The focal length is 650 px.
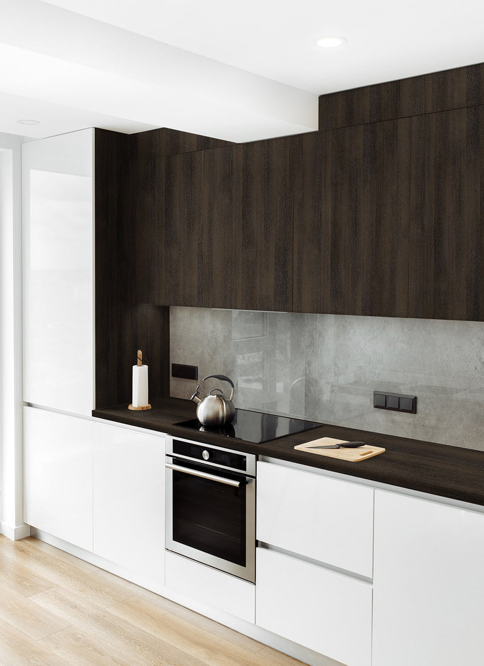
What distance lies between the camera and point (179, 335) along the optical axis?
3.92m

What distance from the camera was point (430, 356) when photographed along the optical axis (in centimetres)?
285

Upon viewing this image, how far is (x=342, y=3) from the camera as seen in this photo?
75.2 inches

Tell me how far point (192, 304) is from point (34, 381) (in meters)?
1.17

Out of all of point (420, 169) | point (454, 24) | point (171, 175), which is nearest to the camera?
point (454, 24)

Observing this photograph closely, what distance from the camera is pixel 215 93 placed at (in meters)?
2.43

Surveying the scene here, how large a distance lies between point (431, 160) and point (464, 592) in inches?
62.4

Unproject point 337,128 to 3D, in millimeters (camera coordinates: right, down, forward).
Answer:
(410, -880, 2797)

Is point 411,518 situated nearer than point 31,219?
Yes

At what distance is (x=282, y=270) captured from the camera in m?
3.02

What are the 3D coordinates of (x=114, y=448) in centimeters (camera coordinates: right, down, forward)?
(-67, 61, 343)

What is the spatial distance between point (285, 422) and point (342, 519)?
78 centimetres

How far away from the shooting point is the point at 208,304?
132 inches

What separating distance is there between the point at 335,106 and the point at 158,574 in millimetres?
2385

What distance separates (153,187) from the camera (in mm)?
3584

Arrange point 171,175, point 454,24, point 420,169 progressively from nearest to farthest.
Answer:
1. point 454,24
2. point 420,169
3. point 171,175

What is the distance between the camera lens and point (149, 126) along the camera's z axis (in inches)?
136

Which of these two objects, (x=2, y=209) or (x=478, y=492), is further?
(x=2, y=209)

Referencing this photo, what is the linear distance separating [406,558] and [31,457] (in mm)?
2482

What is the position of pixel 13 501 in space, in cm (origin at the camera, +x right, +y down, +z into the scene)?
(-142, 104, 403)

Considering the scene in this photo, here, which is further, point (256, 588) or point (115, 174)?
point (115, 174)

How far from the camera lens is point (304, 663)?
9.07 feet

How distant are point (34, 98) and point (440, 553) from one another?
221 centimetres
